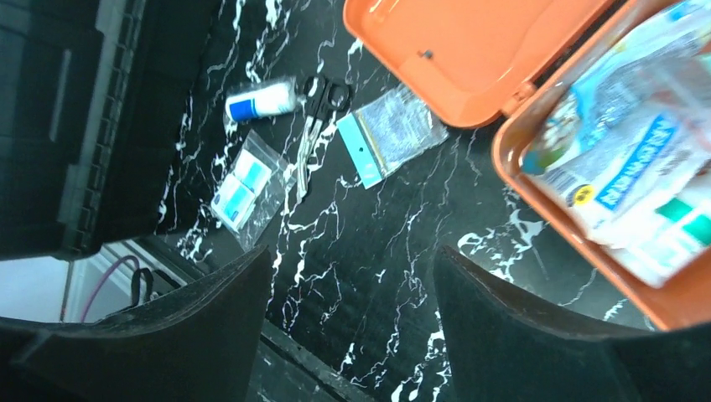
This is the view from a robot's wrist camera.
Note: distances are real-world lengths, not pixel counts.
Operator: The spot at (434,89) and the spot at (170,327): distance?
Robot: About 22.1 cm.
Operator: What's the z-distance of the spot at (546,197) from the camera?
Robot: I'd estimate 27.2 cm.
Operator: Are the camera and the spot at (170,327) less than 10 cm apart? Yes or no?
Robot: yes
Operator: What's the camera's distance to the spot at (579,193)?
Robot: The camera is 25.1 cm from the spot at (579,193).
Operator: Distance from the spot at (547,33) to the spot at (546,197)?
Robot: 11.5 cm
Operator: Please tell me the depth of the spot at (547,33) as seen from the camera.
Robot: I'd estimate 22.1 cm.
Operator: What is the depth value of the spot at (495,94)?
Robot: Estimated at 22.2 cm.
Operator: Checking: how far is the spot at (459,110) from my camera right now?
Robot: Depth: 23.0 cm.
